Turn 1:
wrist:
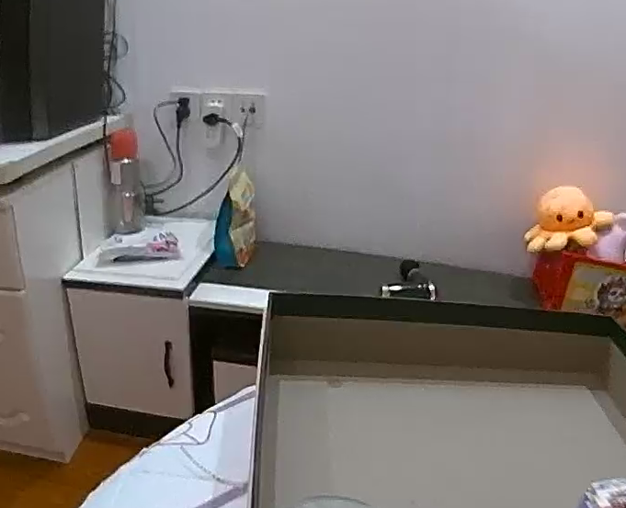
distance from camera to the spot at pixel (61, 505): 109 cm.
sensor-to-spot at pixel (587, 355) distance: 42 cm.
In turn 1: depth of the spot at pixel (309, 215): 146 cm.
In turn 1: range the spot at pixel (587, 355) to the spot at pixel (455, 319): 12 cm.
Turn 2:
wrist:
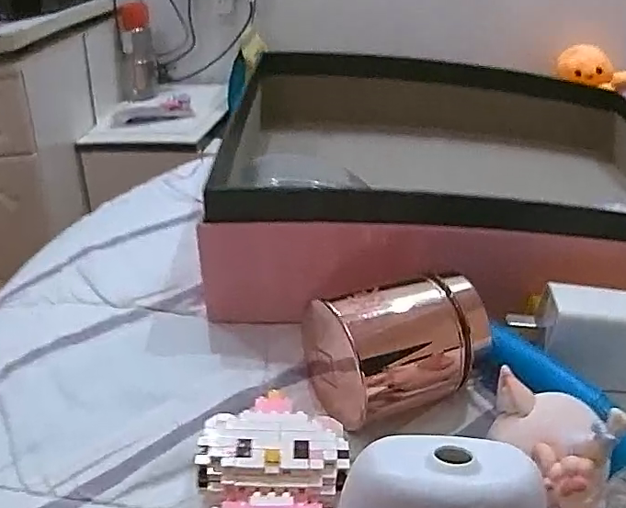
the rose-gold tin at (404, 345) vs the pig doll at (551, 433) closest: The pig doll.
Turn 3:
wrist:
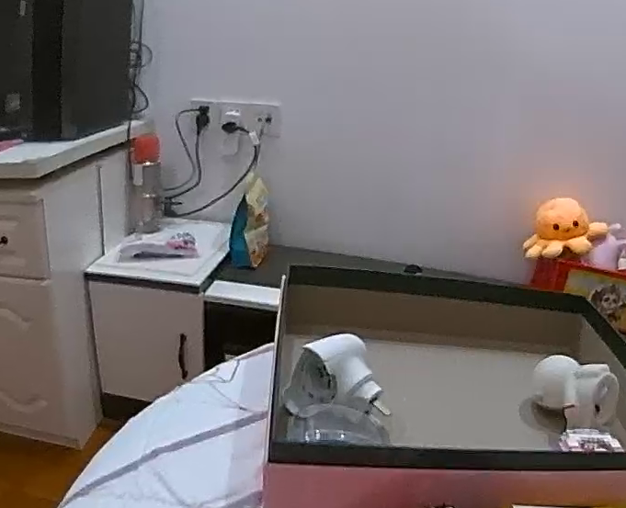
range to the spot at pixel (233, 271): 138 cm.
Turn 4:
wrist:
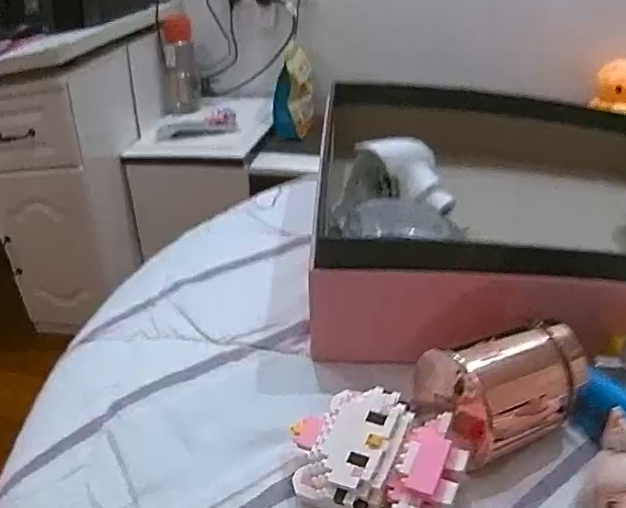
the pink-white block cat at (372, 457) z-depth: 16 cm.
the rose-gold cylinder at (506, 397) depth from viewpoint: 18 cm.
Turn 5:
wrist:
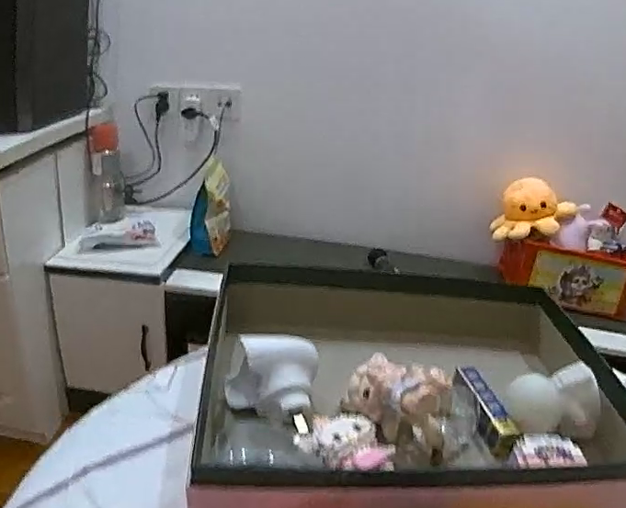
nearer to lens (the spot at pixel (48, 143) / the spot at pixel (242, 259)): The spot at pixel (48, 143).
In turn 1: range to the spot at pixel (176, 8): 131 cm.
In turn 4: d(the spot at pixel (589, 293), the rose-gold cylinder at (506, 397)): 7 cm.
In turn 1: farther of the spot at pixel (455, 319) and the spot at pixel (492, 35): The spot at pixel (492, 35).
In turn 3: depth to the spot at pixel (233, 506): 29 cm.
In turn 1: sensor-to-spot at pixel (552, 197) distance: 123 cm.
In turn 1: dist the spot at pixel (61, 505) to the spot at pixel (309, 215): 93 cm.
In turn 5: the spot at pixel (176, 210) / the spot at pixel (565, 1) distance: 115 cm.
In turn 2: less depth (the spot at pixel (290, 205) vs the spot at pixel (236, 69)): The spot at pixel (290, 205).
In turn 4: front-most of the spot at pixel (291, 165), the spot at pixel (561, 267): The spot at pixel (561, 267).
